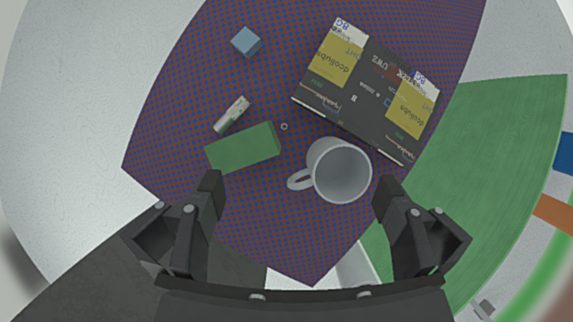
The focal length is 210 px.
Q: Find which of the mug @ (334, 170) and the block @ (244, 148) lies farther from the camera.
A: the mug
Q: Find which of the box @ (369, 94) and point (102, 106) lies farther from the camera.
A: point (102, 106)
Q: Find which of point (467, 83) and the battery @ (231, 115) lies farther from the camera.
A: point (467, 83)
Q: Find which of point (426, 94) and point (168, 145) lies farther from the camera.
A: point (168, 145)
Q: Find which of point (87, 248) and point (359, 177) lies farther from the camera.
A: point (87, 248)
